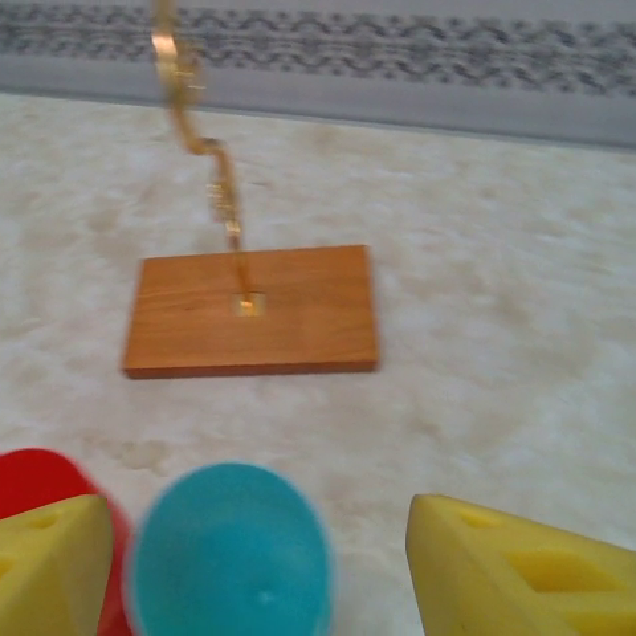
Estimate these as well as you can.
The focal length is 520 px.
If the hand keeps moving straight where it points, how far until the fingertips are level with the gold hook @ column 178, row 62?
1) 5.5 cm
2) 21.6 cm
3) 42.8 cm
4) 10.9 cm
2) 21.6 cm
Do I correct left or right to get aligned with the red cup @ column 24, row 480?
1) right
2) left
2) left
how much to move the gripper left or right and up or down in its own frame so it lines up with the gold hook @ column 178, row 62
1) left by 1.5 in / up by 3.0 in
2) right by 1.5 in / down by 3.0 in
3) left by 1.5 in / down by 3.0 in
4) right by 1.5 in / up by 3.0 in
1) left by 1.5 in / up by 3.0 in
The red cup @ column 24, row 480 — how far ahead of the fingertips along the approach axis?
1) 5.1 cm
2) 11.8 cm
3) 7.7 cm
2) 11.8 cm
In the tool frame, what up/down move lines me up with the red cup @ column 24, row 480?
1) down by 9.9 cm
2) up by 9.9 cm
1) down by 9.9 cm
